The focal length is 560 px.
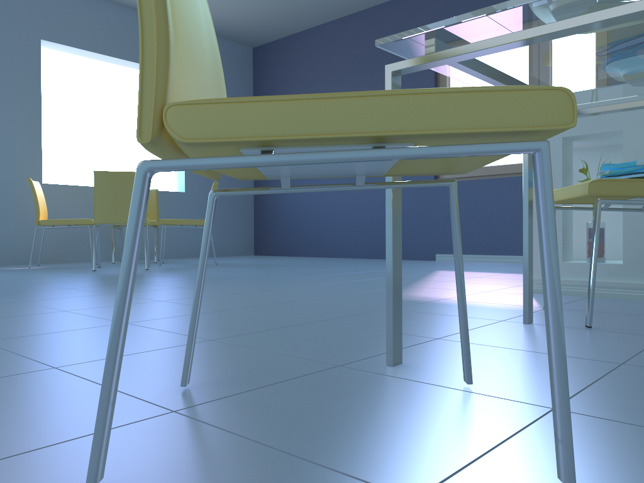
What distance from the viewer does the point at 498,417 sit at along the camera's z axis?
0.74m

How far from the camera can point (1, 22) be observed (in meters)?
4.67

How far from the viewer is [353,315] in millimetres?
1682

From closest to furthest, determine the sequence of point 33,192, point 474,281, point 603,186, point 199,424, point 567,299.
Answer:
point 199,424
point 603,186
point 567,299
point 474,281
point 33,192

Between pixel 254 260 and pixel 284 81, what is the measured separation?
2.26 metres

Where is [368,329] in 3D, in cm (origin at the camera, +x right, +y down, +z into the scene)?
(12, 23, 142)

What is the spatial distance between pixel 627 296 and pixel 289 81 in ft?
16.3

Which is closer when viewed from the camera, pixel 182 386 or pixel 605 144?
pixel 182 386

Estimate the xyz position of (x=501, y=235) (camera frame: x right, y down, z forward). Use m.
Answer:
(1.50, -0.05, 4.66)

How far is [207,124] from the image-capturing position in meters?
0.52

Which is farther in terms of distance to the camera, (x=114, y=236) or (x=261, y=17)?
(x=261, y=17)

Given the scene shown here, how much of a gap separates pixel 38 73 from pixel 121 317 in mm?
5167

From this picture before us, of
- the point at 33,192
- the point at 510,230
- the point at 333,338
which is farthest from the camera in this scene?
the point at 510,230

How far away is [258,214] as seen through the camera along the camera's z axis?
6.69 metres

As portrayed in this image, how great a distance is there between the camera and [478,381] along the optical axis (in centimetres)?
92

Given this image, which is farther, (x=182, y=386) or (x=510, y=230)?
(x=510, y=230)

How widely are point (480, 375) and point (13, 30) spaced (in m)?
5.17

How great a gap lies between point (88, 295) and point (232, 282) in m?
0.79

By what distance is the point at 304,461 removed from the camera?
60 cm

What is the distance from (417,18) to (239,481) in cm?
526

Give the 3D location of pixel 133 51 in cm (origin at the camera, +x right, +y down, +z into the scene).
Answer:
(-188, -189, 556)

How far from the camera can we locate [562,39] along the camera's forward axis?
3.16 ft

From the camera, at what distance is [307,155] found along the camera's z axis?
0.52 metres
